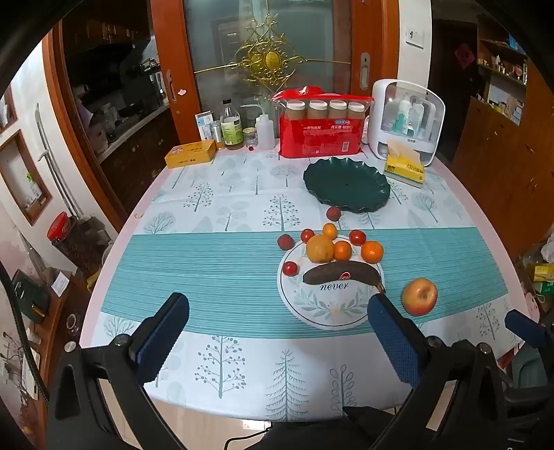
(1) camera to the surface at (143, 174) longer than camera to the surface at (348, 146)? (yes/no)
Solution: yes
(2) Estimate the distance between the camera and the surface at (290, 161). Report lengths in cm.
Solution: 66.9 centimetres
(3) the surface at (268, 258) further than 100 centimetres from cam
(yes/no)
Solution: no
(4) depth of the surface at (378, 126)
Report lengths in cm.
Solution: 57.7 centimetres
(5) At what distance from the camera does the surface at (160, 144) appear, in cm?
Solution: 172.5 centimetres
